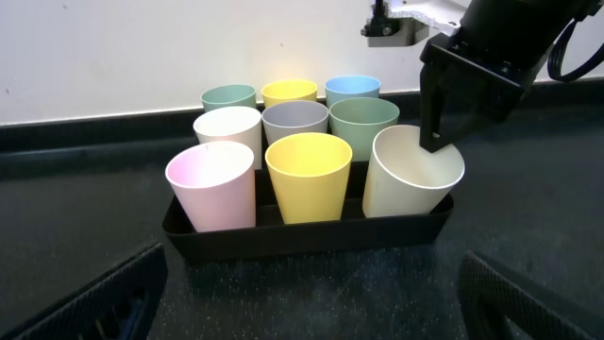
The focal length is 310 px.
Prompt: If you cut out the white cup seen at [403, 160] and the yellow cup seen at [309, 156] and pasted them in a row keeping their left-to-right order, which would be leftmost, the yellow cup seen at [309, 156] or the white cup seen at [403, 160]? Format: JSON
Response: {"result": "the yellow cup"}

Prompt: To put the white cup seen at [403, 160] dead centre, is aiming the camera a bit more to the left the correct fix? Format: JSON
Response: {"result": "no"}

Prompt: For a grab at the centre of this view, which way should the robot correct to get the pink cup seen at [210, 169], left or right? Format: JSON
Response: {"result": "left"}

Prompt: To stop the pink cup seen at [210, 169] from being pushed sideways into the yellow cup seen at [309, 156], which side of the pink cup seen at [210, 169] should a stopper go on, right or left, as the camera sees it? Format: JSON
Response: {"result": "right"}

